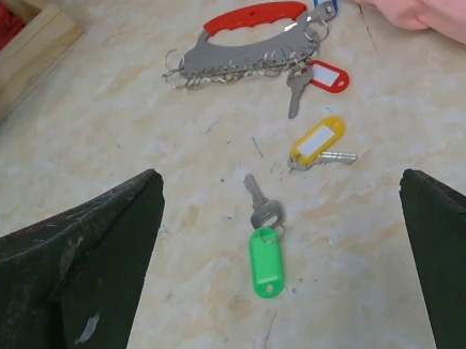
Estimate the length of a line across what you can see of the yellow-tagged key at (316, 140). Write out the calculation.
Actual size ≈ 5.0 cm
Endpoints: (293, 161), (342, 119)
Size in pixels = √((342 - 293)² + (161 - 119)²) = 65 px
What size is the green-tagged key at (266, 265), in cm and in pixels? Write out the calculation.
Actual size ≈ 4.8 cm
Endpoints: (262, 227), (270, 298)
Size in pixels = √((270 - 262)² + (298 - 227)²) = 71 px
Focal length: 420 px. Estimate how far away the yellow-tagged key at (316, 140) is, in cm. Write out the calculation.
Depth = focal length · actual size / size in pixels = 420 · 5.0 / 65 = 32.3 cm
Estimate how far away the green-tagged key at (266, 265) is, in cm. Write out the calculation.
Depth = focal length · actual size / size in pixels = 420 · 4.8 / 71 = 28.4 cm
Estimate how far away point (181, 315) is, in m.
0.29
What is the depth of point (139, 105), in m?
0.43
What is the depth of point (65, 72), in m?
0.51
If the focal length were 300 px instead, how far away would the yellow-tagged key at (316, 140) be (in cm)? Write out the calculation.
Depth = focal length · actual size / size in pixels = 300 · 5.0 / 65 = 23.1 cm
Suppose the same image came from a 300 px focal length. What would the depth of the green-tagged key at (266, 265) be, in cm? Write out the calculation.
Depth = focal length · actual size / size in pixels = 300 · 4.8 / 71 = 20.3 cm
